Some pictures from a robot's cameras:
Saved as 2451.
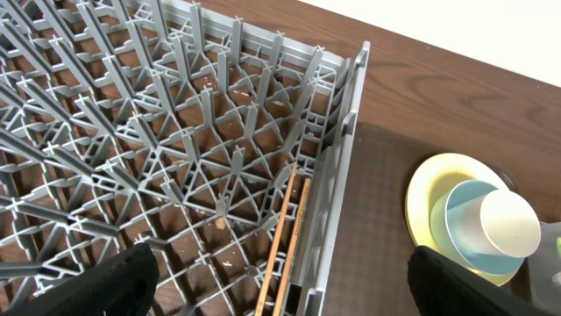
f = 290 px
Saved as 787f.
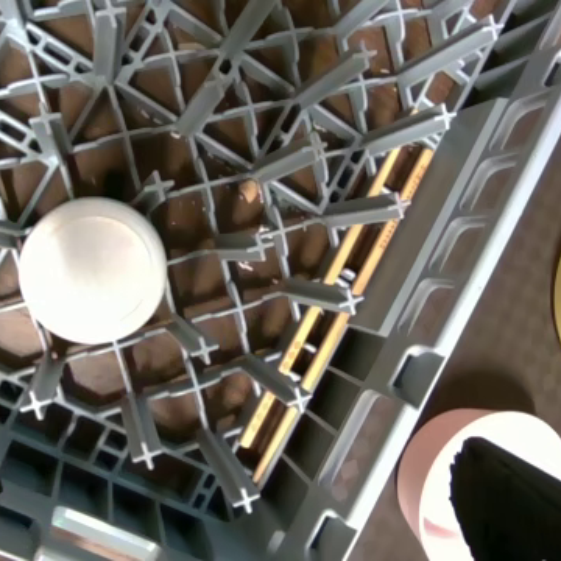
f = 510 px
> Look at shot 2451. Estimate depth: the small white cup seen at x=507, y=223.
About 31.4 centimeters.
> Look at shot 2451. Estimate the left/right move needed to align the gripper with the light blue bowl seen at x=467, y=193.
24.2 centimeters to the right.
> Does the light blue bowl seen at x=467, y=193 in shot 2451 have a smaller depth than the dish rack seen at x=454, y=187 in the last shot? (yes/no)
No.
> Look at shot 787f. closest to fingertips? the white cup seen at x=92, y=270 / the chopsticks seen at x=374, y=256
The white cup.
